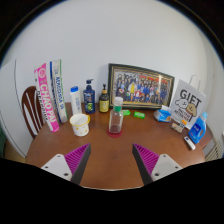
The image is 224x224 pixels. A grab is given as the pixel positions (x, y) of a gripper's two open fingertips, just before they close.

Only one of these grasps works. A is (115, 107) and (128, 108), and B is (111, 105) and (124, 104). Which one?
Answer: B

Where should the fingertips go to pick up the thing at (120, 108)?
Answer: [[111, 105], [124, 106]]

